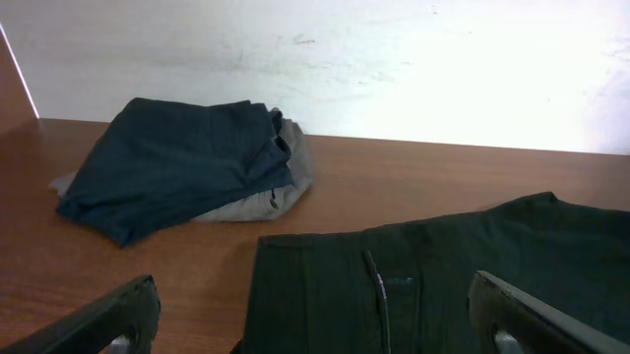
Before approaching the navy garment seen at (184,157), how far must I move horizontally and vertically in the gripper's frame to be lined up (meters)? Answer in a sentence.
In the gripper's own frame, pointing the fingers straight at the navy garment seen at (184,157) calls for a shift of 0.165 m left and 0.081 m down.
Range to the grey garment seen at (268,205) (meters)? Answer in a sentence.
The grey garment seen at (268,205) sits about 0.369 m away.
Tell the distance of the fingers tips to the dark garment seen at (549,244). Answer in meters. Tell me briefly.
Close to 0.394 m.
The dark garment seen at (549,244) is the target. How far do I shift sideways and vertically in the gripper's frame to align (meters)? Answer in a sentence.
The sideways and vertical offset from the gripper's axis to the dark garment seen at (549,244) is 0.275 m right and 0.162 m down.
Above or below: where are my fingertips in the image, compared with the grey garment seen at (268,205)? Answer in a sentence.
In the image, the fingertips are below the grey garment seen at (268,205).
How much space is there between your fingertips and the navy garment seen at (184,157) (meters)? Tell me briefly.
My estimate: 0.351 m.
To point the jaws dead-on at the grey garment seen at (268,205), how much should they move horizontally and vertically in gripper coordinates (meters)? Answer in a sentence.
In gripper coordinates, pointing the fingers straight at the grey garment seen at (268,205) calls for a shift of 0.055 m left and 0.118 m down.
